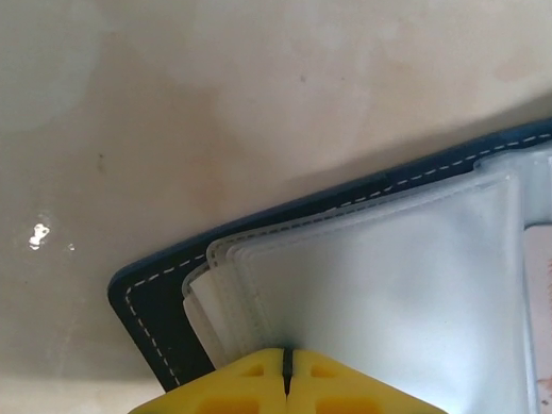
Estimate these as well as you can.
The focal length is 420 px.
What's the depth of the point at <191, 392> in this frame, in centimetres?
approximately 7.1 cm
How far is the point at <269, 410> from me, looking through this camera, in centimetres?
approximately 6.5 cm
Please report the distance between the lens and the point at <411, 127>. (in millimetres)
approximately 81 mm
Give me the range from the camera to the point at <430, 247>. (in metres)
approximately 0.085 m
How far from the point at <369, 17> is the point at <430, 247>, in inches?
approximately 1.8 in
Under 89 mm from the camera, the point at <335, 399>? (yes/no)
yes
